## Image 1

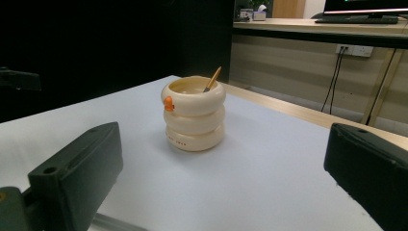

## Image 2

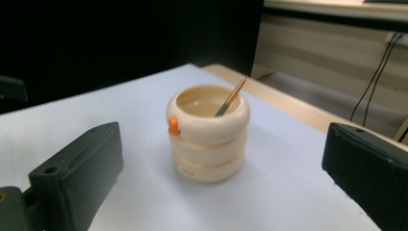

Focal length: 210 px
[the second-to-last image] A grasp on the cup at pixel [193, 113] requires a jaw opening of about 95 mm.
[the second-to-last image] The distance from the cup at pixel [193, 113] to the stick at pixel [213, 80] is 75 mm.
